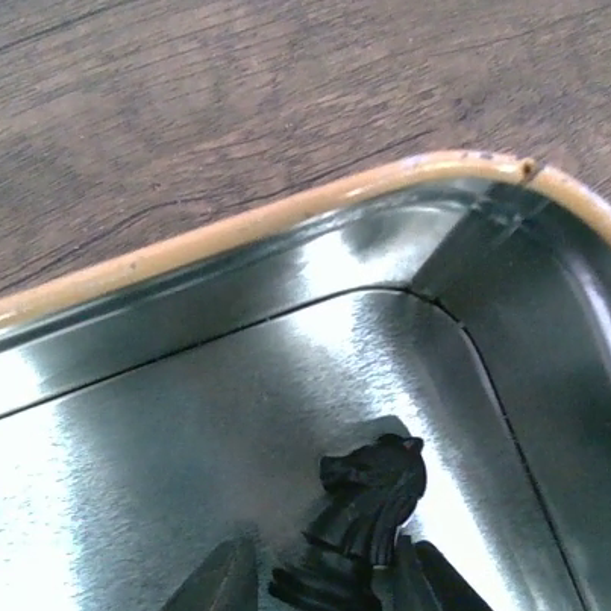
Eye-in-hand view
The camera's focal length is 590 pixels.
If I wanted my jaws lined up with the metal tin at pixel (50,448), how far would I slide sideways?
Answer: left by 4.9 centimeters
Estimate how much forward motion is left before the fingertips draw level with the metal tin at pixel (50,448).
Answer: 1.6 centimeters
